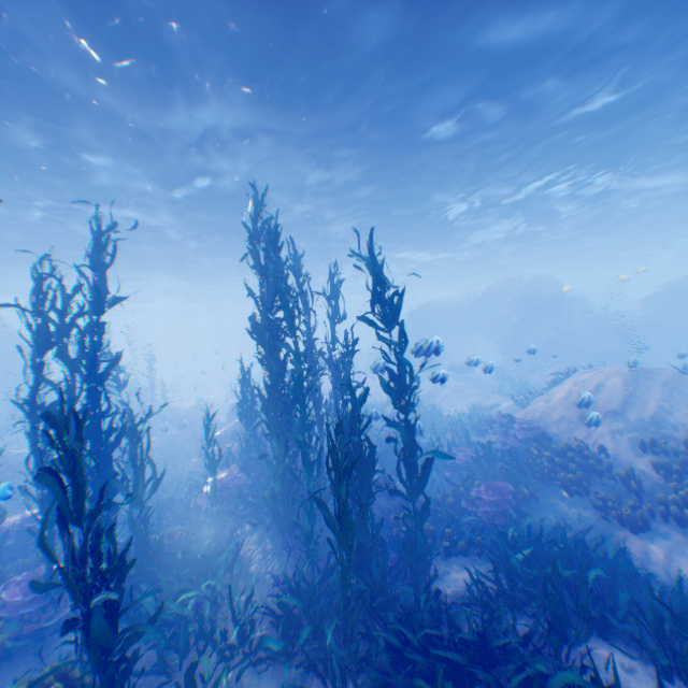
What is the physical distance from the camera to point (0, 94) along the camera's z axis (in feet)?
30.0

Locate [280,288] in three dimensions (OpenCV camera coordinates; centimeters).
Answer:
(-139, -120, 748)

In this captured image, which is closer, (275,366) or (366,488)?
(366,488)

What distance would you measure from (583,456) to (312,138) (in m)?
13.5

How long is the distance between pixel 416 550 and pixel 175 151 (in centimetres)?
1445

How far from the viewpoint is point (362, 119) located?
38.0ft

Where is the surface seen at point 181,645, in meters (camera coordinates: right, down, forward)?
(-2.64, 4.90, 5.59)

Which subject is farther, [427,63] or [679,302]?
[679,302]

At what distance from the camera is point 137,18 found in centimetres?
747

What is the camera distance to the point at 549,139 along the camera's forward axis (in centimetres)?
1386

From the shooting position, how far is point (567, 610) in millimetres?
5754

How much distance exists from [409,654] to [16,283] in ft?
124

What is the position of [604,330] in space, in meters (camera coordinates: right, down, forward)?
(20.66, -1.07, 27.27)

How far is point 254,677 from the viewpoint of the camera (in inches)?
206

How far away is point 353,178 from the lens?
618 inches

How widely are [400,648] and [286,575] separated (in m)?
2.28

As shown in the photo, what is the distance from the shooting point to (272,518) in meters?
9.22

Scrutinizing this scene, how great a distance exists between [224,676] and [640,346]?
14081mm

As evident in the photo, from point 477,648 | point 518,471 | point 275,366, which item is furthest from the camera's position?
point 518,471

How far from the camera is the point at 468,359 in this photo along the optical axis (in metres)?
13.8

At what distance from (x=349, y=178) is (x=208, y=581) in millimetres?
15357

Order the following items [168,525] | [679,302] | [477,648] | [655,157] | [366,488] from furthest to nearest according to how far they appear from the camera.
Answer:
[679,302]
[655,157]
[168,525]
[366,488]
[477,648]
